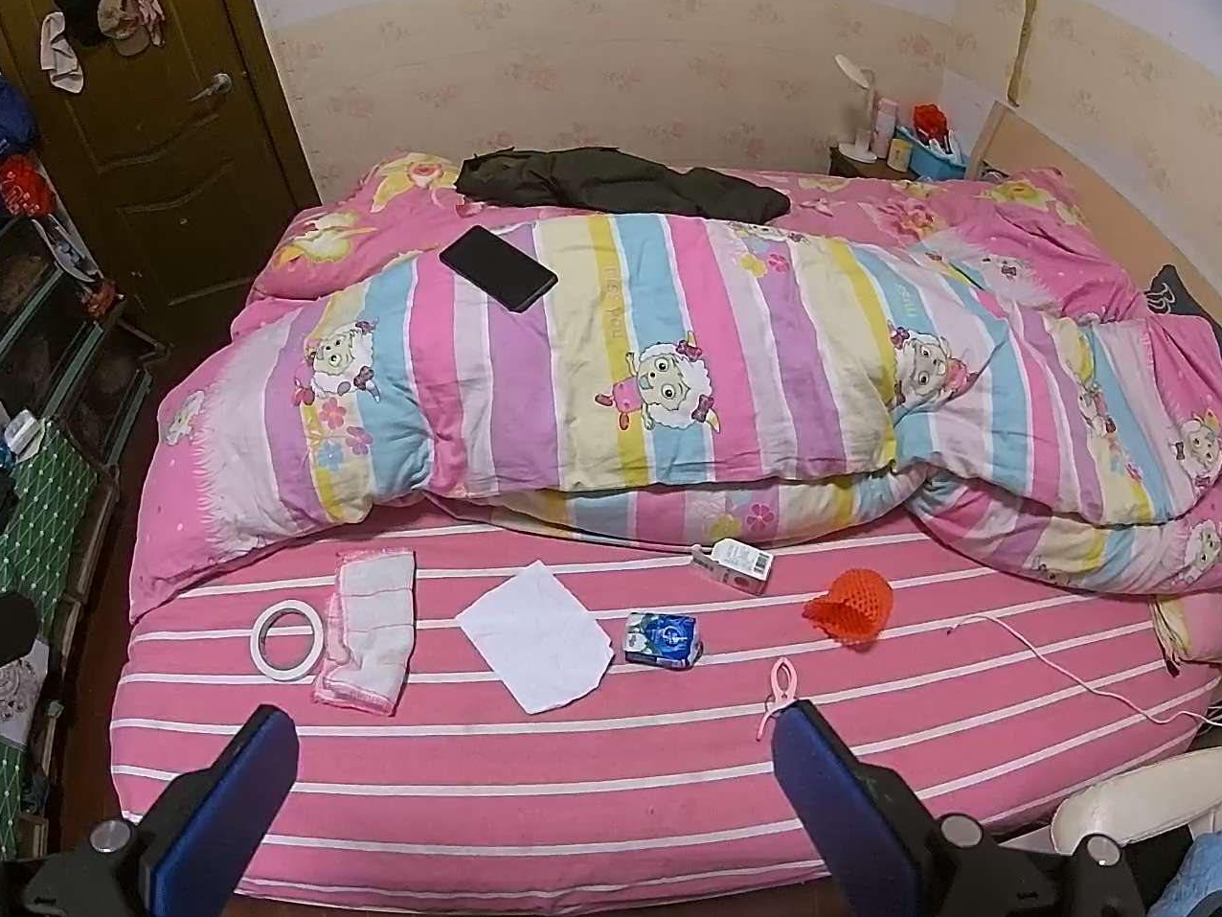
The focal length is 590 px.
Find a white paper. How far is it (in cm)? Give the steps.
Pixel: (535, 635)
Endpoints: (497, 674), (583, 607)
Span in pixels = √((583 - 497)² + (674 - 607)²) = 109 px
Actual span ≈ 12.3 cm
Distance from the camera = focal length × actual span / span in pixels = 590 × 12.3 / 109 = 66.6 cm
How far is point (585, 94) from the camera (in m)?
1.34
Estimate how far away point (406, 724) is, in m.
0.62
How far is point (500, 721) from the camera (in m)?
0.61
